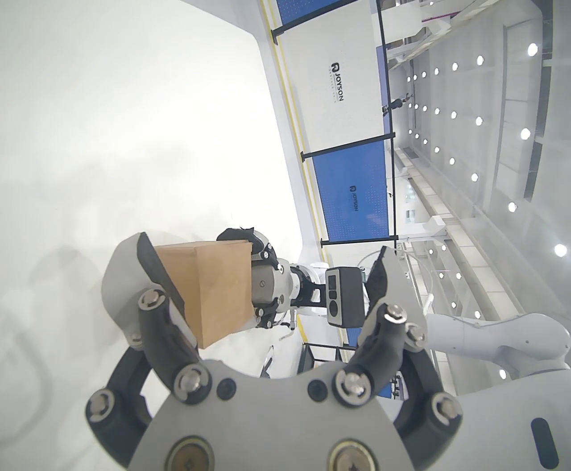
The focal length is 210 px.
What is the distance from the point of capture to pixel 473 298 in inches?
181.27

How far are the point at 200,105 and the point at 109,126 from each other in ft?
0.50

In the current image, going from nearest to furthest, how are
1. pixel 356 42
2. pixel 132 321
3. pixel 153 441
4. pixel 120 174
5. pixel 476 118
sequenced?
pixel 153 441
pixel 132 321
pixel 120 174
pixel 356 42
pixel 476 118

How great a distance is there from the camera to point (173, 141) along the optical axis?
0.806 ft

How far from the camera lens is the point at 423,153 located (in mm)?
5635

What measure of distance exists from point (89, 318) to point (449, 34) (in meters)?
7.31

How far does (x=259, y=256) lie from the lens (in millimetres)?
267

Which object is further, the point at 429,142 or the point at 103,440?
the point at 429,142

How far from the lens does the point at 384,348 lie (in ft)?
0.23

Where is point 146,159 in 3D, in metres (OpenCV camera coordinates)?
(-0.128, -0.081, 0.212)

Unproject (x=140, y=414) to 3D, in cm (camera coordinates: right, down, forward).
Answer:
(-4.4, 5.8, 6.7)

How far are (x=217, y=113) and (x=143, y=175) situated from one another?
0.19 m

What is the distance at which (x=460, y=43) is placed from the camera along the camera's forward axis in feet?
13.27

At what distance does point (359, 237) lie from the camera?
3.35m

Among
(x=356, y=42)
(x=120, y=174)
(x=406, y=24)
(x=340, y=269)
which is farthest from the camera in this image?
(x=406, y=24)

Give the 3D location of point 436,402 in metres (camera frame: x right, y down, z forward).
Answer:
(0.050, 0.050, 0.060)

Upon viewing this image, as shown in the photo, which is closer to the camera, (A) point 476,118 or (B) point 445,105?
(A) point 476,118

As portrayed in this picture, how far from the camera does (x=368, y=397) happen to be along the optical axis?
5.4 centimetres

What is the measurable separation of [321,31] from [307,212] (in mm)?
2099

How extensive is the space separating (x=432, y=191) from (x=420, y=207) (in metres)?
0.56

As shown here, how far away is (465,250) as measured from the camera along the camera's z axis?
4860mm

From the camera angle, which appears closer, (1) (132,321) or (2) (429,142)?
(1) (132,321)

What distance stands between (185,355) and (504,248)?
634.7 cm
